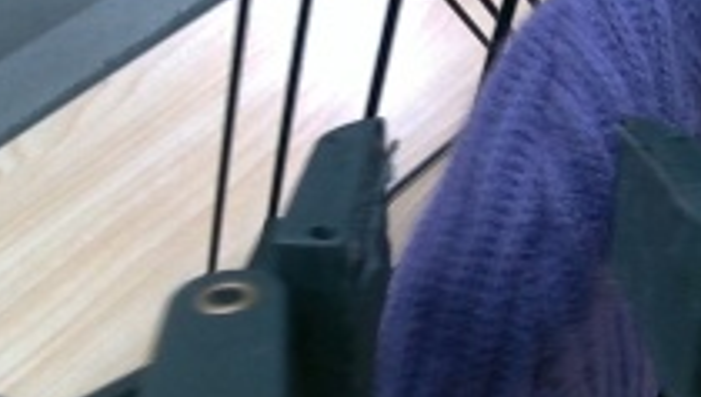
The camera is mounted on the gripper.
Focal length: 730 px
> Estimate how far the hat at [572, 158] lies from pixel [191, 251] in the physical scene. (in cm) No need to be exact. Spell it out.
twenty-five centimetres
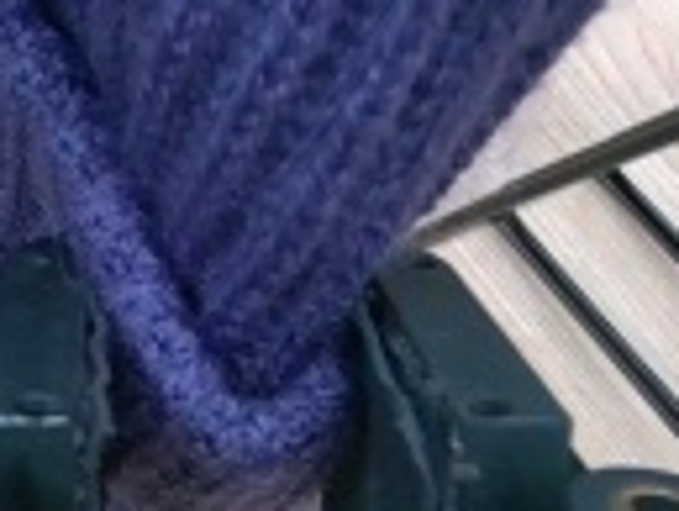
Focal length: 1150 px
> Estimate how far pixel [165, 345] lies from pixel [518, 208] in the physical scene. (in cm) No need to be exact. Spell it out.
twenty-one centimetres
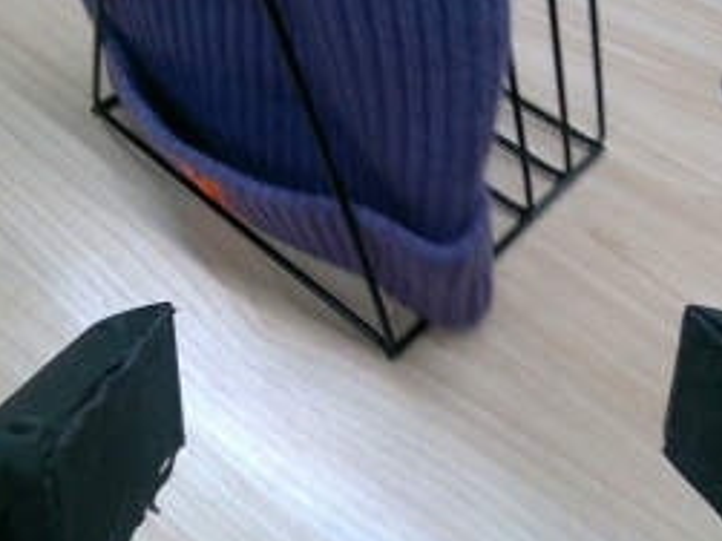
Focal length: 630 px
> Estimate how far the beanie at [337, 82] lies from the rack at [545, 168] in the physical scene. (in cm) No need to be exact. Spell it out.
fifteen centimetres
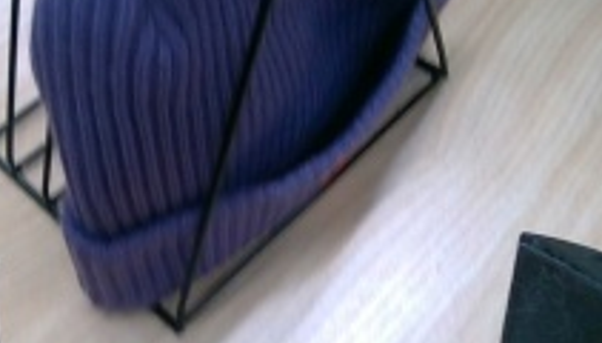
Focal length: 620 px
> Estimate how far the rack at [12, 161] lies from the beanie at [209, 61] in the physical scene. (in cm) No need to be exact. Spell it out.
sixteen centimetres
